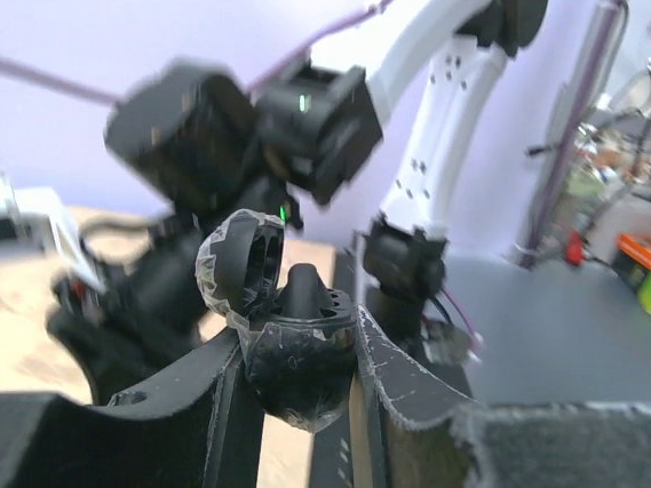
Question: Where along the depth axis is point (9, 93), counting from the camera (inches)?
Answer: Approximately 29.6 in.

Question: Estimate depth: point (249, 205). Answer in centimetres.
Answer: It's 25.9 cm away.

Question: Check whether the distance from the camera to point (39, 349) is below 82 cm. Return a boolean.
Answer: True

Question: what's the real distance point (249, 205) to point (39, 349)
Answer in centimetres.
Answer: 34.1 cm

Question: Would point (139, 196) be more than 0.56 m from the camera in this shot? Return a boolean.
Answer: True

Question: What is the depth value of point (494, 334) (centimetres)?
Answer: The camera is 57.7 cm from point (494, 334).

